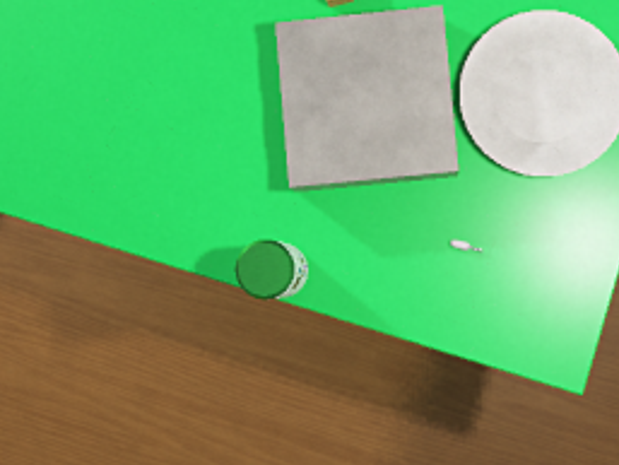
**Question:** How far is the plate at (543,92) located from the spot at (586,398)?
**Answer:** 32.7 inches

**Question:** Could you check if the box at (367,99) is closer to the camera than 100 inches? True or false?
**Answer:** True

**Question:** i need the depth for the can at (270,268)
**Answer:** 43.7 inches

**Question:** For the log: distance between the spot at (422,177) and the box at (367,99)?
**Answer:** 4.4 inches

